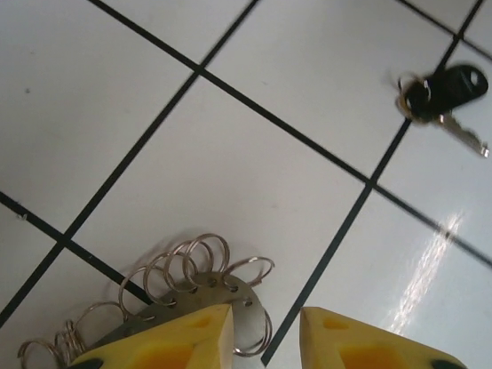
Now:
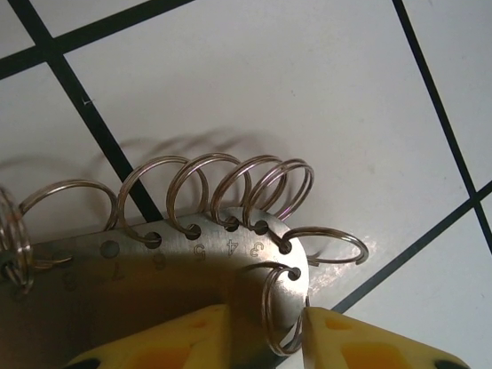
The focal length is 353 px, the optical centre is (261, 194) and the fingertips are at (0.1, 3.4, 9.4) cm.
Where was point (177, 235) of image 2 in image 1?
[161, 309]
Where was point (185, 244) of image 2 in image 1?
[167, 312]
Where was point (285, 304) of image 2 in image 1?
[246, 324]
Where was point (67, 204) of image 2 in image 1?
[99, 318]
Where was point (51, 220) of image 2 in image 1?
[94, 330]
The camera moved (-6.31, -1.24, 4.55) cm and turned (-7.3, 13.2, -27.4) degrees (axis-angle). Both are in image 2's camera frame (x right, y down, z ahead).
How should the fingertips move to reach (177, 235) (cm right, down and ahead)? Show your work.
In image 1: (161, 309)
Lens distortion: small
Without the rotation = (161, 309) rotated by (7.3, -13.2, 27.4) degrees = (35, 189)
Disparity in x = 35 − 177 = -142 px
Pixels from centre = 35 − 261 = -226 px
Depth = (focal length × move right − pixels from centre × move ahead) ÷ disparity = (353 × (-6.31) − (-226) × 4.55) ÷ (-142) = (-2227.43 − (-1028.3)) ÷ (-142) = -1199.13 ÷ (-142) = 8.4 cm
Right of the camera = (x − centre x) × depth ÷ focal length = (177 − 261) × 8.4 ÷ 353 = -2.0 cm
Down from the camera = (y − centre y) × depth ÷ focal length = (235 − 194) × 8.4 ÷ 353 = 1.0 cm
Offset = (right, down, depth) − fingertips = (-2.0, 1.0, 8.4) − (0.1, 3.4, 9.4) = (-2.1, -2.4, -1.0) cm
If I closed now, would that point be between the fingertips? no
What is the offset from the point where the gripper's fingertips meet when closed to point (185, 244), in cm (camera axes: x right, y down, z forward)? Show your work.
In image 1: (167, 312)
Lens distortion: small
Without the rotation = (167, 312) rotated by (7.3, -13.2, 27.4) degrees = (41, 195)
Disparity in x = 41 − 185 = -144 px
Pixels from centre = 41 − 261 = -220 px
Depth = (focal length × move right − pixels from centre × move ahead) ÷ disparity = (353 × (-6.31) − (-220) × 4.55) ÷ (-144) = (-2227.43 − (-1001)) ÷ (-144) = -1226.43 ÷ (-144) = 8.5 cm
Right of the camera = (x − centre x) × depth ÷ focal length = (185 − 261) × 8.5 ÷ 353 = -1.8 cm
Down from the camera = (y − centre y) × depth ÷ focal length = (244 − 194) × 8.5 ÷ 353 = 1.2 cm
Offset = (right, down, depth) − fingertips = (-1.8, 1.2, 8.5) − (0.1, 3.4, 9.4) = (-1.9, -2.2, -0.9) cm
If I closed now, would that point be between the fingertips? no
